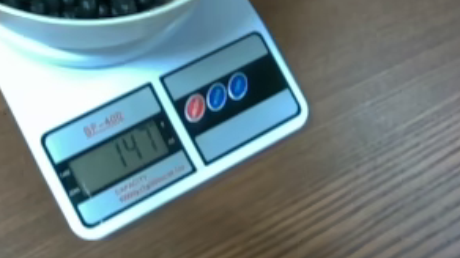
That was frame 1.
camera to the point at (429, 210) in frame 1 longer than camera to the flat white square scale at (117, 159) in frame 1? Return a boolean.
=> True
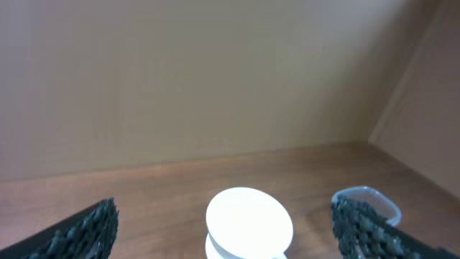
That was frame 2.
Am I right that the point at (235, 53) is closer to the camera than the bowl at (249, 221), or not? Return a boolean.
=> False
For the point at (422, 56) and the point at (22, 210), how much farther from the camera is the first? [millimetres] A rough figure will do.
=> Roughly 368 mm.
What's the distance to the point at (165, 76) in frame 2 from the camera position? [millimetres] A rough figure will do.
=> 580 mm, roughly.
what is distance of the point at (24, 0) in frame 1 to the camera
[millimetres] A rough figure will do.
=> Close to 236 mm.
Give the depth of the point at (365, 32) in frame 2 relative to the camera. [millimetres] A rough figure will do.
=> The camera is 744 mm from the point at (365, 32) in frame 2.
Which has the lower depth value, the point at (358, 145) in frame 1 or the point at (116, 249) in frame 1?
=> The point at (116, 249) in frame 1, I think.
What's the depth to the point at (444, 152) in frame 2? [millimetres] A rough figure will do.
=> Approximately 822 mm.
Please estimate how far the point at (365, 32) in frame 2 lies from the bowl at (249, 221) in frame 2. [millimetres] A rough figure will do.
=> I'd say 696 mm.
